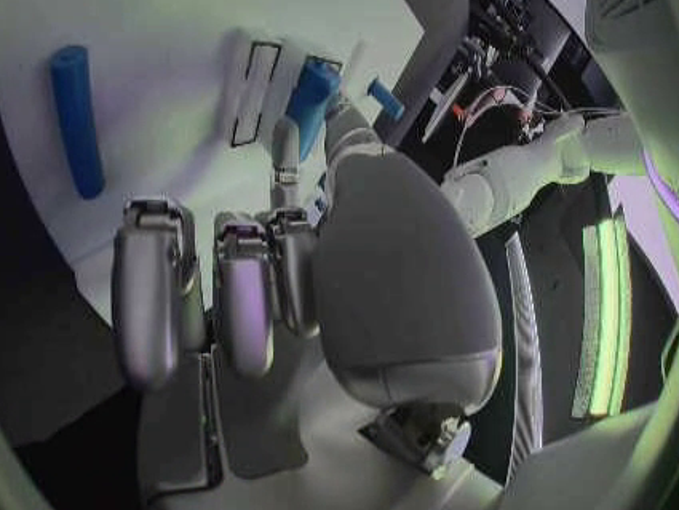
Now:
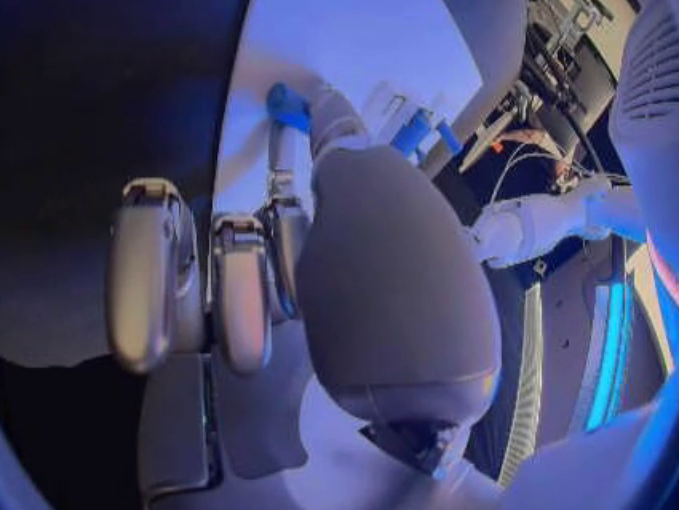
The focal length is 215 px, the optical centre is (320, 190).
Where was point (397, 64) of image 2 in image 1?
[251, 2]
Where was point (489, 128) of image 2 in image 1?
[446, 93]
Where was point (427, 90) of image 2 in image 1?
[332, 39]
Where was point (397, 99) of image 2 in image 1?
[262, 52]
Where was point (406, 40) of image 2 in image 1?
out of view
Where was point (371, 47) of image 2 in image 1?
out of view
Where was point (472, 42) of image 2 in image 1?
out of view
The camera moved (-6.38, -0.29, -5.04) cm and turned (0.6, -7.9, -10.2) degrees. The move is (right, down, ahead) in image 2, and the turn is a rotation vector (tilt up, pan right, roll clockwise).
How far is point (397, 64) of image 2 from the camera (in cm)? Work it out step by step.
Same point in image 1: (251, 2)
Lens distortion: too large to triangulate
Depth by eye ≈ 14.1 cm
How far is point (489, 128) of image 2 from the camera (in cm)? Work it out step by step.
Same point in image 1: (446, 93)
Lens distortion: too large to triangulate
Depth by eye ≈ 124.7 cm
